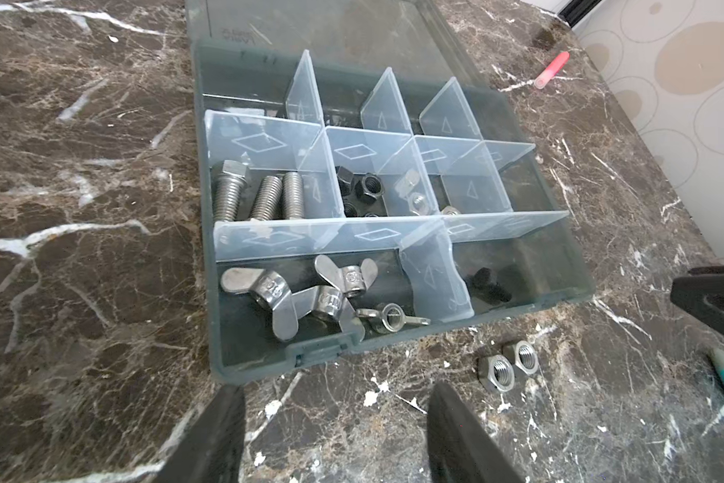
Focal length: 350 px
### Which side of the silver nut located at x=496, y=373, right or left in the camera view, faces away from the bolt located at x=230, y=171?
Right.

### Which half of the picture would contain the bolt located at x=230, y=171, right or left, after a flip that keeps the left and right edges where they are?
Left.

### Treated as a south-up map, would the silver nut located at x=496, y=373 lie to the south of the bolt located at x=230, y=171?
No.

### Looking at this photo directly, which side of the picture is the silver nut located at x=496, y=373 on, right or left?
Right.

